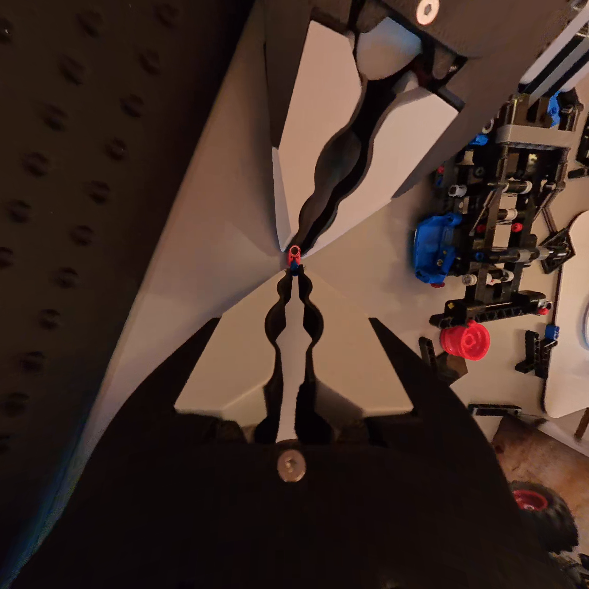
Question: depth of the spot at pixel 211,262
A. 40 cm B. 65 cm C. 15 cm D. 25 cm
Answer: C. 15 cm

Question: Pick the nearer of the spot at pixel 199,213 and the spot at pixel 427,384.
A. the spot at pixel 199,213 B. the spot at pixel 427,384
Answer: B. the spot at pixel 427,384

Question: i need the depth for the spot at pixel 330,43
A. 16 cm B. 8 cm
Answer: B. 8 cm

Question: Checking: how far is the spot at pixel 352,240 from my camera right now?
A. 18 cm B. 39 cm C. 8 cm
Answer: A. 18 cm

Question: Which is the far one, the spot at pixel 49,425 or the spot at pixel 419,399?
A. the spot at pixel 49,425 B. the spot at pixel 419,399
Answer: A. the spot at pixel 49,425

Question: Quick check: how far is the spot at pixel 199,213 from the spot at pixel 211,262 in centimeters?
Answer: 3 cm

